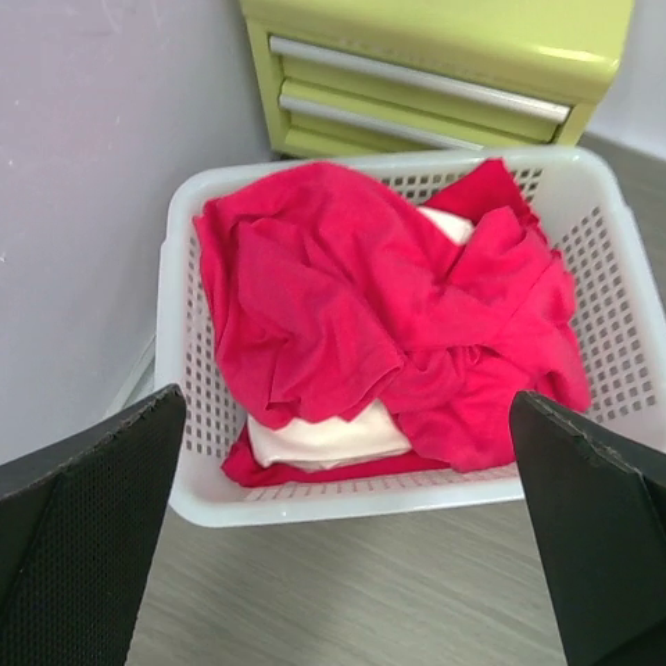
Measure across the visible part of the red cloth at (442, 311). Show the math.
Physical size ≈ 27.2 cm
Endpoints: (217, 337), (572, 296)
Apparent size = √((572 - 217)² + (337 - 296)²) = 357 px
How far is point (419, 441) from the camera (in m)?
0.389
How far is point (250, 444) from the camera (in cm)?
41.0
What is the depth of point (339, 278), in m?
0.385
